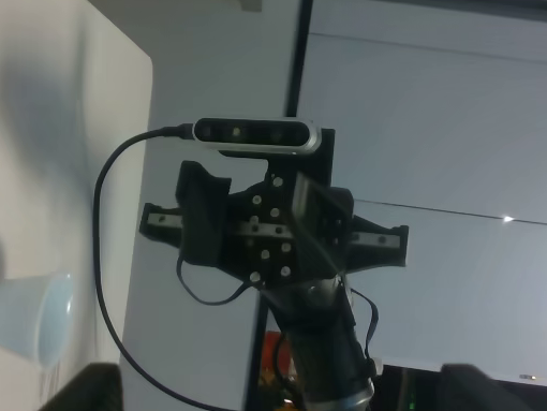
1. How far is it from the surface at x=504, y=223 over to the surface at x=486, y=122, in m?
0.21 meters
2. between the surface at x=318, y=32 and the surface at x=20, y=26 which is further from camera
the surface at x=318, y=32
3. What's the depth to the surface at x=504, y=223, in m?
1.38 meters
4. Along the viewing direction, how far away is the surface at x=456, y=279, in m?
1.39 meters
